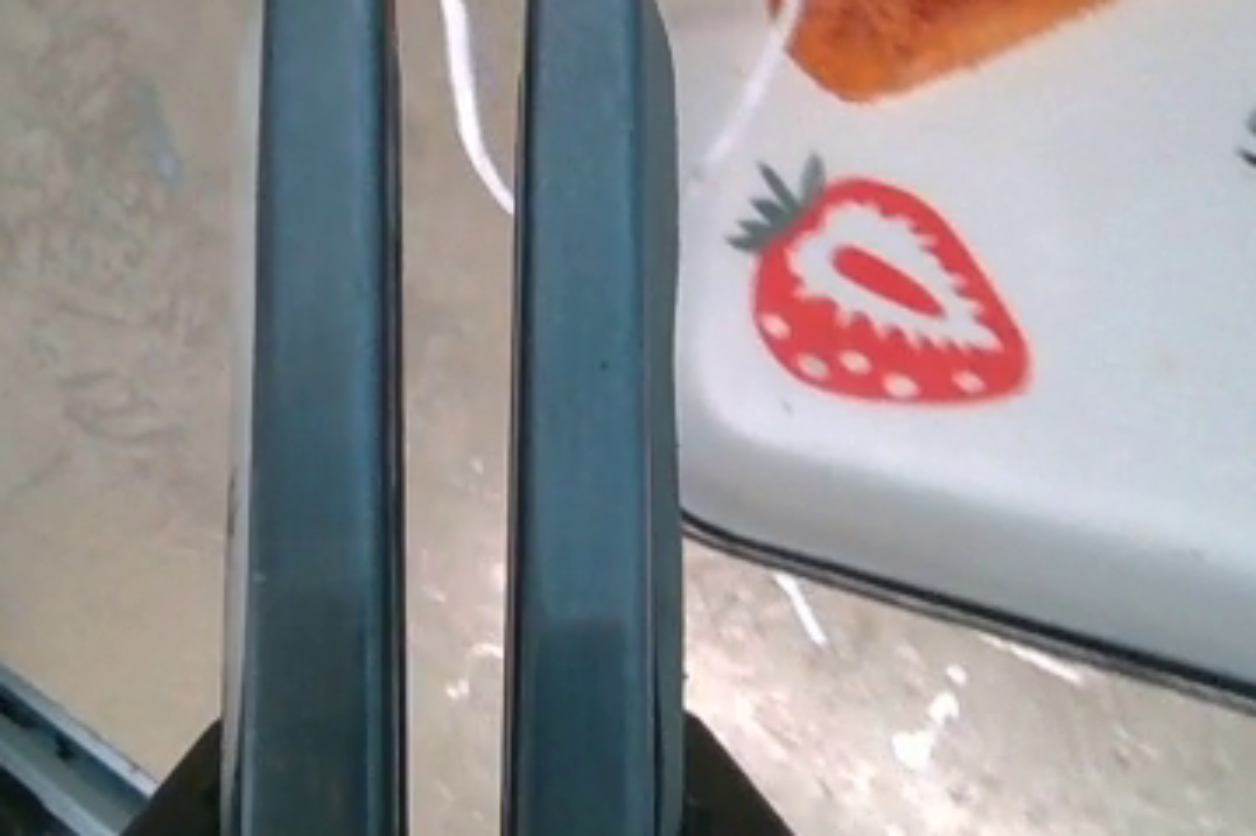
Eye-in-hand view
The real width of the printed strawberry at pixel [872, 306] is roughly 5.6cm.
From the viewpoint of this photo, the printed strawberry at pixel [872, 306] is 29.3cm away.
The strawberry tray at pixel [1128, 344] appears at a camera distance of 26.9cm.
